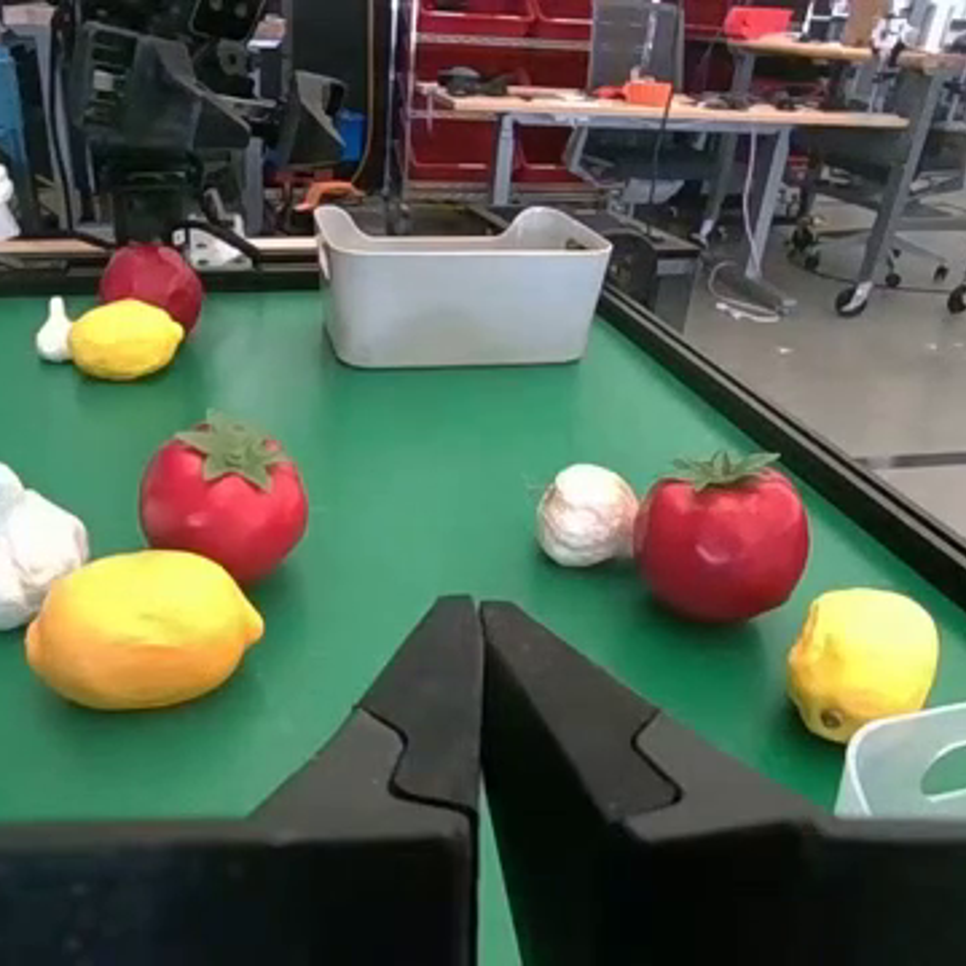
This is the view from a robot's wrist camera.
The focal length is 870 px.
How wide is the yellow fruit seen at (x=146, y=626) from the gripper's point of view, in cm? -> Looks like 5 cm.
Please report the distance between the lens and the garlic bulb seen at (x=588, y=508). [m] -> It's 0.38 m away.
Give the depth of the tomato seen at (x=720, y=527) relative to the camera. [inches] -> Its depth is about 13 in.
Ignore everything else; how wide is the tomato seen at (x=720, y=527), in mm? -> Something like 66 mm.
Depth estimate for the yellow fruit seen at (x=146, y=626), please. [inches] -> Approximately 11 in.
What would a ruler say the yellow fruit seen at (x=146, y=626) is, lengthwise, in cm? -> 8 cm or so.
